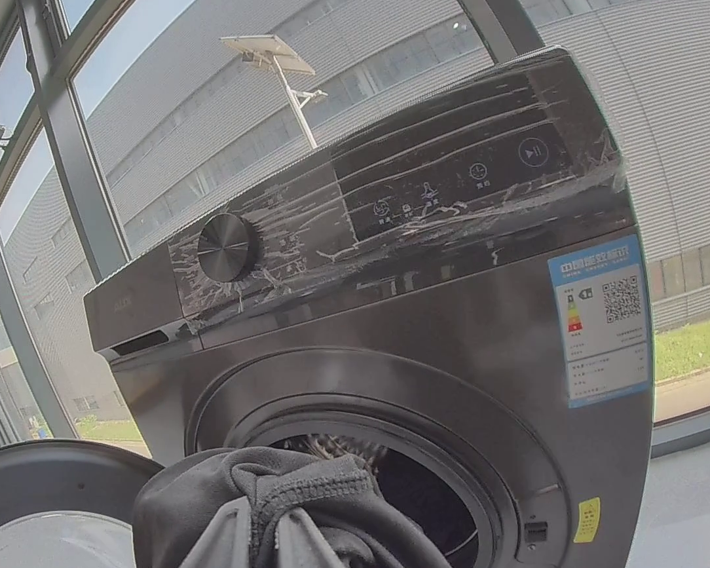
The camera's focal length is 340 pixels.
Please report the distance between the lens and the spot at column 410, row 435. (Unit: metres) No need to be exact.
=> Around 0.28 metres.
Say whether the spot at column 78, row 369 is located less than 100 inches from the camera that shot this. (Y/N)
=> Y
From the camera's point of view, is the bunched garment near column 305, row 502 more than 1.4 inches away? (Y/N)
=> Y
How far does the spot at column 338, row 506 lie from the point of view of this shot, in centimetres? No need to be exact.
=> Depth: 9 centimetres.
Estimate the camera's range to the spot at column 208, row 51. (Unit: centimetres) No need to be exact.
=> Close to 95 centimetres.
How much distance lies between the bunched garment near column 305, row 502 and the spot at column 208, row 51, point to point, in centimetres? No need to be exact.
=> I'd say 128 centimetres.
